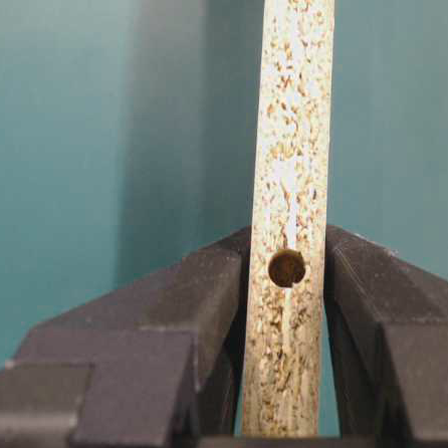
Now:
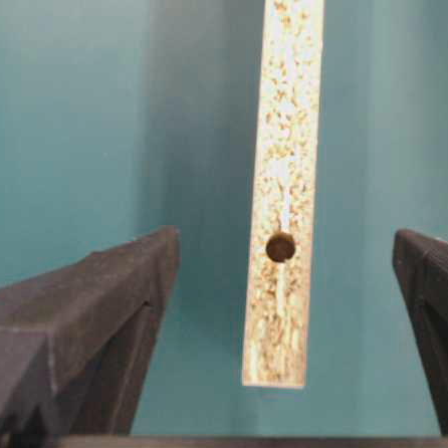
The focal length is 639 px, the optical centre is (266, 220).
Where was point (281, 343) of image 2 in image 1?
[288, 387]
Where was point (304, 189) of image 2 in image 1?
[315, 196]
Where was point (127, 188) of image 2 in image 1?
[107, 197]
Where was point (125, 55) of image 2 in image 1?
[104, 44]
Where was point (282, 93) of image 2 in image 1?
[287, 81]
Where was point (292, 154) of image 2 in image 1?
[300, 153]
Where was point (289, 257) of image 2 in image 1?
[297, 280]
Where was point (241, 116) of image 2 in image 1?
[239, 112]
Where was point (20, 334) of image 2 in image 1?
on the gripper
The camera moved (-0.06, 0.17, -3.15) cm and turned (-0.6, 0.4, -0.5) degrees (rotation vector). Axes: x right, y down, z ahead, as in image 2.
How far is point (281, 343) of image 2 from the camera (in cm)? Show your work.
In image 1: (288, 387)
Lens distortion: small
Corrected for the turn = (288, 387) rotated by (0.6, -0.4, 0.5) degrees = (282, 380)
Disparity in y = 380 - 343 = 37 px
Pixels from centre = 380 - 220 = 160 px
Depth = (focal length * move down - pixels from centre * move ahead) / disparity = (639 * 0.17 - 160 * (-3.15)) / 37 = (108.63 - (-504)) / 37 = 612.63 / 37 = 16.6 cm
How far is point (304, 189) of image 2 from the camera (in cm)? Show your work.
In image 1: (315, 196)
Lens distortion: small
Corrected for the turn = (315, 196) rotated by (0.6, -0.4, 0.5) degrees = (311, 190)
Disparity in x = 311 - 304 = 7 px, too small to triangulate
Depth ≈ 17.2 cm
